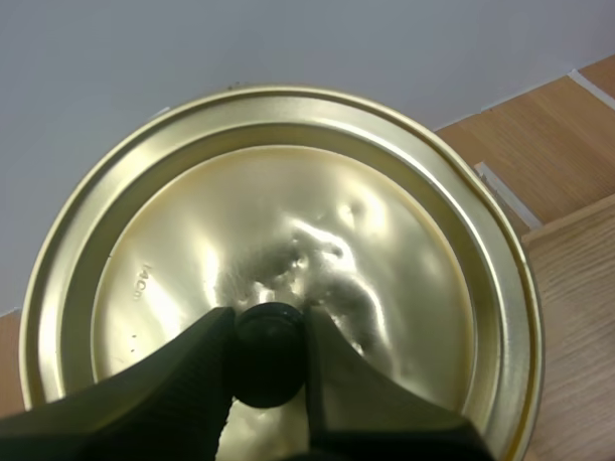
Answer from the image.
In this picture, how far from the camera is the lid at pixel (284,205)? Answer: 0.145 m.
Please report the distance between the lens and the surface at (149,367). Answer: 0.082 m.
Is the surface at (248,272) nearer the camera than the surface at (595,284) is? Yes or no? Answer: Yes.
Give me the depth of the surface at (374,84). Answer: 0.327 m.
What is the distance between the lid at pixel (284,205) and the surface at (584,128), measured point to point? Answer: 0.389 m.
